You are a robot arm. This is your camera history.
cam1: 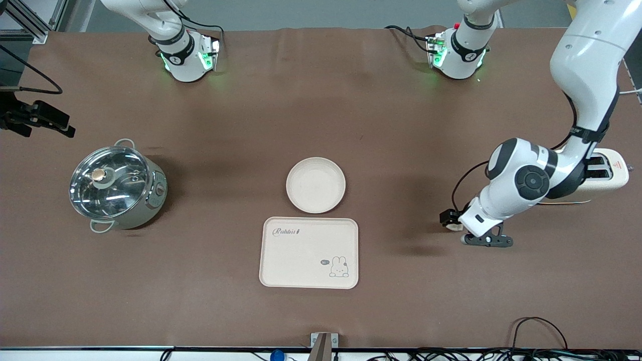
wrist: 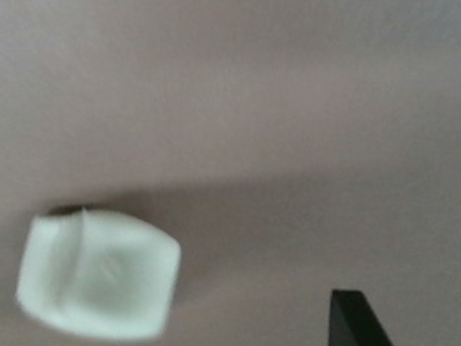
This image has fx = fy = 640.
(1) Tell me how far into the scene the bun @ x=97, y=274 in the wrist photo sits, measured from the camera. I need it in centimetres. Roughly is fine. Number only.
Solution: 24
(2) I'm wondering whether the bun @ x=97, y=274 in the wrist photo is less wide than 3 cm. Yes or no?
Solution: no
